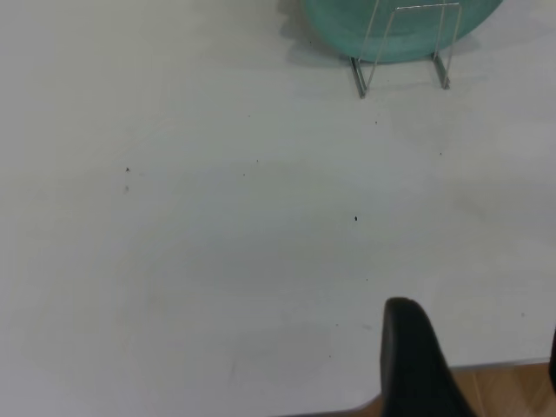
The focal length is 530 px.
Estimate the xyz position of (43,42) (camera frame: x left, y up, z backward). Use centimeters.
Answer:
(26.7, 19.2, -59.5)

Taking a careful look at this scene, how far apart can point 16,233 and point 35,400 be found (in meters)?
0.152

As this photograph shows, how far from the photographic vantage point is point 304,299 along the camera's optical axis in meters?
0.417

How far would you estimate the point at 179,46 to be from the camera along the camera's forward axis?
22.68 inches

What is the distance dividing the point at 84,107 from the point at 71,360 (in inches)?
10.17

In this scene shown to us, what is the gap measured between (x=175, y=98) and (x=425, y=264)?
29.5 cm

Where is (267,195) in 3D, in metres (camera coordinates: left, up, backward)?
(0.016, 0.018, -0.472)

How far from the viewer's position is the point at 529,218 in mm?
441

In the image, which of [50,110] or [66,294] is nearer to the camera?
[66,294]

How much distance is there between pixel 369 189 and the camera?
1.531 ft

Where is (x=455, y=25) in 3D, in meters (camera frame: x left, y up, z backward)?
(-0.159, 0.177, -0.500)

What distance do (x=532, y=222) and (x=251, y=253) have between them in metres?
0.231

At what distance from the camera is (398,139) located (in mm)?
494

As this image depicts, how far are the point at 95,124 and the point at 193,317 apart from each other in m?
0.232

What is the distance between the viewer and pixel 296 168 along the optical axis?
48.5cm

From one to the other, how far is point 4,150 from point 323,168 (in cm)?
30.8

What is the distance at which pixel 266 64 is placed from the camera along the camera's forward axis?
55.6 cm

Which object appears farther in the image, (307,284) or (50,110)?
(50,110)

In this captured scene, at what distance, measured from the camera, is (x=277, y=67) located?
55.3cm

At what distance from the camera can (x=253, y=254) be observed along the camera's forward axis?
44.2 cm

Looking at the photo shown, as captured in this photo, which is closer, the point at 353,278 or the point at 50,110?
the point at 353,278
